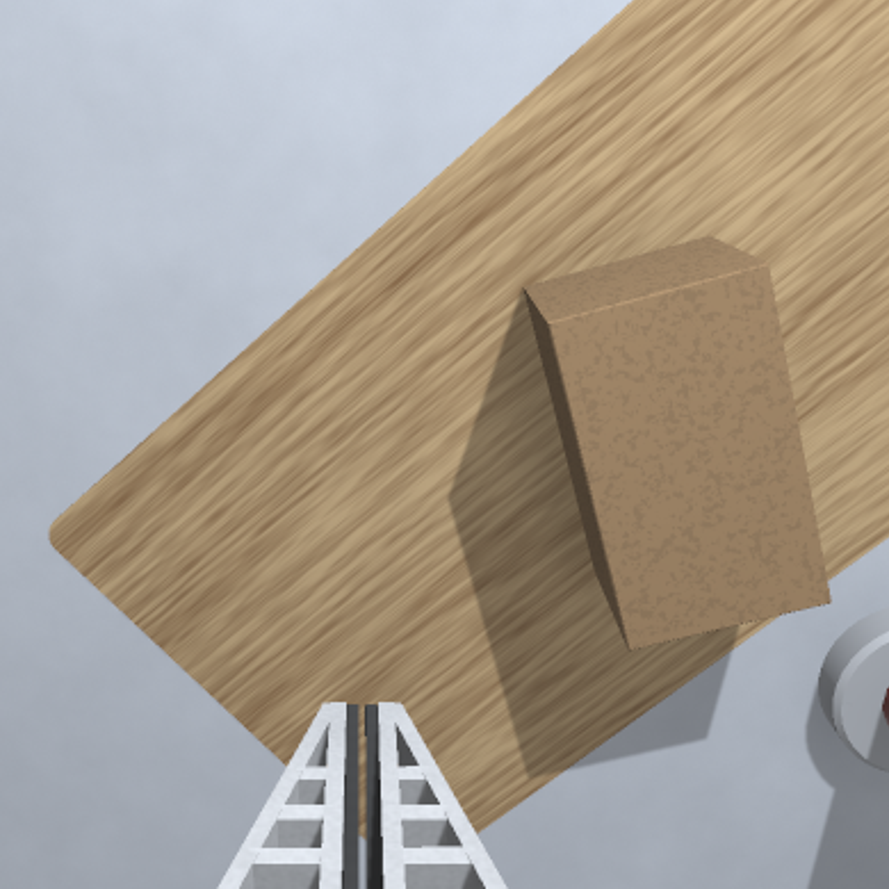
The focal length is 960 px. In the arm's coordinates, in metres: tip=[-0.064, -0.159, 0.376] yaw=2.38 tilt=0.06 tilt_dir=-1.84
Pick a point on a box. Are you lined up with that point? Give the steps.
Box: pixel (682, 438)
Spot straight below the gripper: (381, 262)
Gap right in the image ≈ 0.127 m
Gap up in the image ≈ -0.060 m
Image right, in the arm's axes = (cos(yaw), sin(yaw)) = (cos(2.38), sin(2.38)) = (-0.724, 0.690)
Image up, in the arm's axes = (-sin(yaw), cos(yaw)) = (-0.690, -0.724)
Move = gap right × image right + gap up × image up = 0.127 × (-0.724, 0.690) + (-0.060) × (-0.690, -0.724) = (-0.051, 0.131) m
Target = tip + move = (-0.064, -0.159) + (-0.051, 0.131) = (-0.115, -0.028) m
Length of the move = √((-0.051)² + 0.131²) = 0.141 m
Lined up (within 0.02 m)? 0.141 ≥ 0.02, so no
